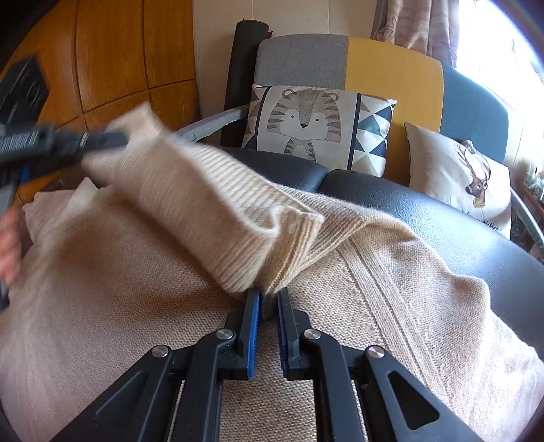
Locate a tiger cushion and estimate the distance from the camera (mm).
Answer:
(306, 122), 588 mm

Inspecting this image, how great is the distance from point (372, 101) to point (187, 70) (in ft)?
3.387

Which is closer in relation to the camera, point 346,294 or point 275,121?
point 346,294

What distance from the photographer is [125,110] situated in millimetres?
667

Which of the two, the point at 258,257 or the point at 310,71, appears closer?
the point at 258,257

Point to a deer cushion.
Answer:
[466, 177]

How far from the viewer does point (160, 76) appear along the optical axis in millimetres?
735

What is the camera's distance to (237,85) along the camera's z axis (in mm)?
758

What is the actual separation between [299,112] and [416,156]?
0.402 meters

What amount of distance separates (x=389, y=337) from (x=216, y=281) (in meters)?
0.120

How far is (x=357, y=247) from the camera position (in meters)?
0.154

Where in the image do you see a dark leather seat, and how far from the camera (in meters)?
(442, 218), 0.232 meters

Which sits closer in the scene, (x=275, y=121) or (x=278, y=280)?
(x=278, y=280)

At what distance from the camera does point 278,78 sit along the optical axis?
63.3 cm

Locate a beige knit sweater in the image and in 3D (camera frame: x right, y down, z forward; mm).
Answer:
(374, 289), at (74, 36, 129)

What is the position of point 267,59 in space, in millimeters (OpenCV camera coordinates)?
(-2, -709, 611)

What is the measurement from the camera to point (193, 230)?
0.473 ft

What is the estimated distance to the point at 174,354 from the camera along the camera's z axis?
6.8 centimetres

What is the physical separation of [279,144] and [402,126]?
432 millimetres

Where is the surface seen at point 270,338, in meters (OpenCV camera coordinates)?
(0.001, 0.060, 0.114)

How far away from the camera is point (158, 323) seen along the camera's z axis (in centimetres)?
11.8
